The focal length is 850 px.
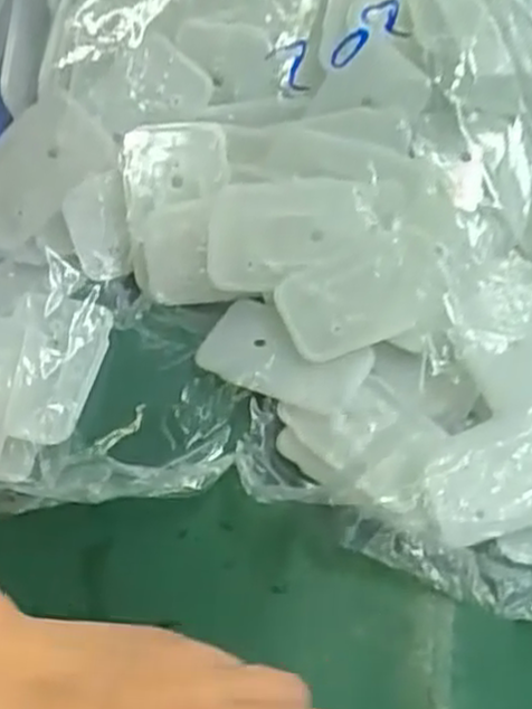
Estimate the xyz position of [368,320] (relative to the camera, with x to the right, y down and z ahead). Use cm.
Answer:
(3.9, -1.2, 34.8)

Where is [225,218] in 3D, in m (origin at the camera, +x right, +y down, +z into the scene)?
(-0.017, -0.054, 0.357)

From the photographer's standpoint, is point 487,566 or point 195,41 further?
point 195,41

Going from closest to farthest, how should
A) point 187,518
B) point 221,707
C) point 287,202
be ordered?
1. point 221,707
2. point 187,518
3. point 287,202

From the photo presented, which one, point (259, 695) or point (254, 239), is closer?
point (259, 695)

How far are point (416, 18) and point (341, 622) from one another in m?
0.237

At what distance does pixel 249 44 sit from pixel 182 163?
55 mm

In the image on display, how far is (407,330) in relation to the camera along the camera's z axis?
0.343 m

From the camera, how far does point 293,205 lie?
36.0cm

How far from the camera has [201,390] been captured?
0.345 m

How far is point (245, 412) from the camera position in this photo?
34.4 centimetres

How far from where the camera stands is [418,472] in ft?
1.026

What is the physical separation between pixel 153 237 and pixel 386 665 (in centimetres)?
19.4

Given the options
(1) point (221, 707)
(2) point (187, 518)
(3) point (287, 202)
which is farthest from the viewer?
(3) point (287, 202)

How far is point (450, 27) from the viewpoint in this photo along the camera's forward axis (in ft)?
1.201

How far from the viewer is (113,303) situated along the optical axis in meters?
0.357

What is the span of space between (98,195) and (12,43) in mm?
87

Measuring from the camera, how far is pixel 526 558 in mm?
321

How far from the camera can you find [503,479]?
31.5 cm

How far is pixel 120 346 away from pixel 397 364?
0.370ft

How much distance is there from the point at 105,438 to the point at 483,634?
16.2 centimetres

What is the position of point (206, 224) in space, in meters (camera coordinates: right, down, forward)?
(-0.025, -0.052, 0.358)

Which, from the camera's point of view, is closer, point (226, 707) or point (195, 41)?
point (226, 707)
